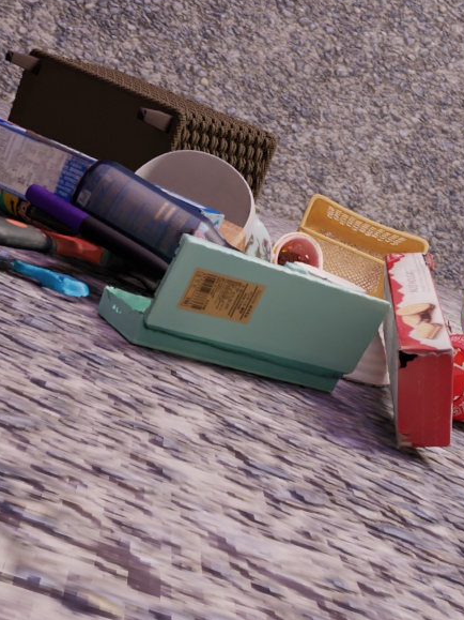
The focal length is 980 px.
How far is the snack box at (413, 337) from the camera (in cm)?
78.4
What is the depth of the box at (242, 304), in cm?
70.9
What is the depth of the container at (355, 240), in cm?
141.2
